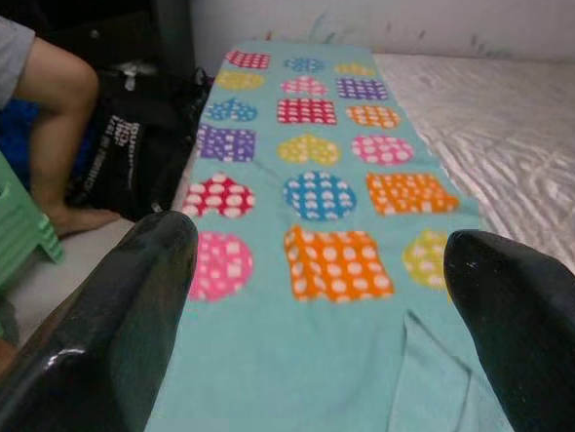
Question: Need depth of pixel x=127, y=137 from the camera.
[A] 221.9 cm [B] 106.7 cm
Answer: B

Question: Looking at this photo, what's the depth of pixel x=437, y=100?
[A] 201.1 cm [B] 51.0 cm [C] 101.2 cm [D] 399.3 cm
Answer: C

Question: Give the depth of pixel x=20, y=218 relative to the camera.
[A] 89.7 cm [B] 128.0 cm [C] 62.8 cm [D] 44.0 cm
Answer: A

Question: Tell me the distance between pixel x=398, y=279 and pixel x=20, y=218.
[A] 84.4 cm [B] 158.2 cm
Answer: A

